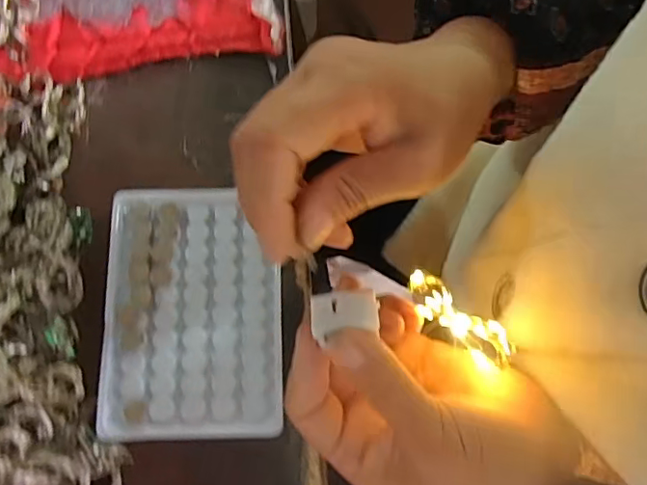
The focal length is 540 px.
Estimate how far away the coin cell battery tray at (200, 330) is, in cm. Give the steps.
Edges: (189, 189), (189, 440)
Real size ≈ 13.5 cm
Apparent size = 440 − 189 = 251 px
Depth = focal length × real size / apparent size = 540 × 13.5 / 251 = 29.0 cm
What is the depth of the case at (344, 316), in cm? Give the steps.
Edges: (310, 317), (379, 317)
Real size ≈ 2.8 cm
Apparent size = 379 − 310 = 69 px
Depth = focal length × real size / apparent size = 540 × 2.8 / 69 = 21.9 cm
